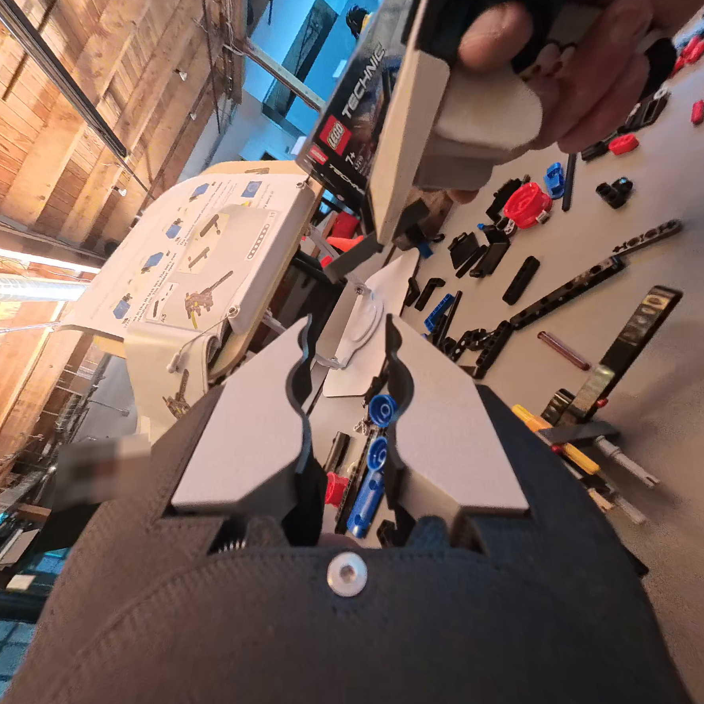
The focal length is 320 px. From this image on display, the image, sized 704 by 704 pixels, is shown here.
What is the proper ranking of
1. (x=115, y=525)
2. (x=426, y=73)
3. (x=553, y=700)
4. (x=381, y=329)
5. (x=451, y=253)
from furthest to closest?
(x=381, y=329) > (x=451, y=253) > (x=426, y=73) > (x=115, y=525) > (x=553, y=700)

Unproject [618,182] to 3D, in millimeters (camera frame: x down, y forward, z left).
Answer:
(-110, 209, -173)

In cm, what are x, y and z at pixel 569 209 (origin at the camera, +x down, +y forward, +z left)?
(-10.9, 24.5, -16.6)

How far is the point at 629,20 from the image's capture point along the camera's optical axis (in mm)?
124

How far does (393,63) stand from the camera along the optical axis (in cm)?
36.1

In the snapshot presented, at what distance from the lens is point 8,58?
275.0 centimetres

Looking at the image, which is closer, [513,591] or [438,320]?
[513,591]

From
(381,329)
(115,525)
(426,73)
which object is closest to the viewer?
(115,525)

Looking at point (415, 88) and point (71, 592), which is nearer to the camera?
point (71, 592)

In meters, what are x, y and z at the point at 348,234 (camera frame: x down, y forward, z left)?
(-1.400, 3.811, 0.038)

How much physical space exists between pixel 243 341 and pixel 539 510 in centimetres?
32.6

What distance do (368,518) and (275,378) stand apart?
0.744ft

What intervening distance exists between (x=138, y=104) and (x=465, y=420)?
659.1 centimetres

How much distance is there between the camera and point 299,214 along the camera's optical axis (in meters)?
0.40

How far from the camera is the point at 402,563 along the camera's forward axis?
0.05 m

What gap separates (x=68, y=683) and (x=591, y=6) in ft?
0.81

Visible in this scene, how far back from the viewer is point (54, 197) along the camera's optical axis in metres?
4.08

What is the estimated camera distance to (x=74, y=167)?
13.628 feet

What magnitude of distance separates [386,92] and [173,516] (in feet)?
1.48

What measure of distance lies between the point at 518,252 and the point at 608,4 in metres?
0.15

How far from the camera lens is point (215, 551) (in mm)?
56

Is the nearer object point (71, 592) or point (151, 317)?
point (71, 592)

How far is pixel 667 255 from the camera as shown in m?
0.17
